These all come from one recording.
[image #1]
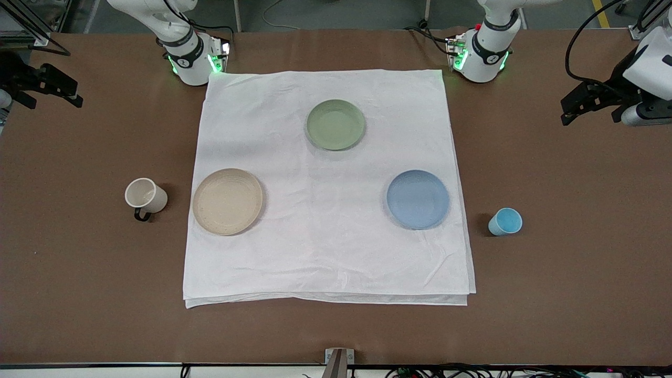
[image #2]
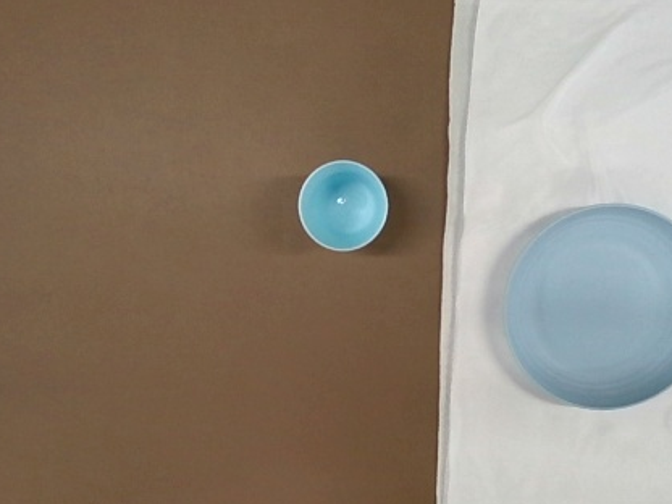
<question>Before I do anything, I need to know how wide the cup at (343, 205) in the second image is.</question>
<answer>8.2 centimeters.</answer>
